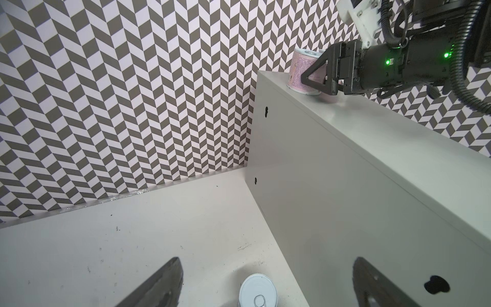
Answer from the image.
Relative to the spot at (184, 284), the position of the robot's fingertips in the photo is higher.
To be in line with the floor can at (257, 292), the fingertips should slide 1.0 cm left.
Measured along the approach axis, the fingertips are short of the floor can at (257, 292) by 13.5 cm.
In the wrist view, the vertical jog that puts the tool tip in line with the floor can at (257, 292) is 26.5 cm down.
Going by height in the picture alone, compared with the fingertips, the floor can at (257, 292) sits lower.
